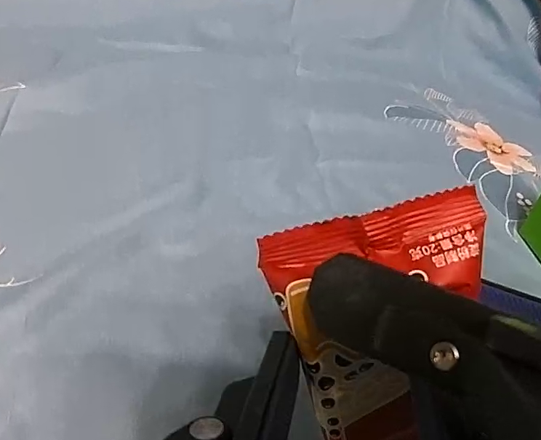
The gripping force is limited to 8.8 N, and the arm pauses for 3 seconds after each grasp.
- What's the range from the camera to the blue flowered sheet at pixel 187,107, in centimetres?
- The camera is 35.8 centimeters from the blue flowered sheet at pixel 187,107.
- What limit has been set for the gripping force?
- The gripping force is limited to 8.8 N.
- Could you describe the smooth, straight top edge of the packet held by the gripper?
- The top edge is serrated, not smooth.
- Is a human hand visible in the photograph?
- No, none is visible.
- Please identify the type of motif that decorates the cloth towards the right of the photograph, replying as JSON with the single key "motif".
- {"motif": "flower"}
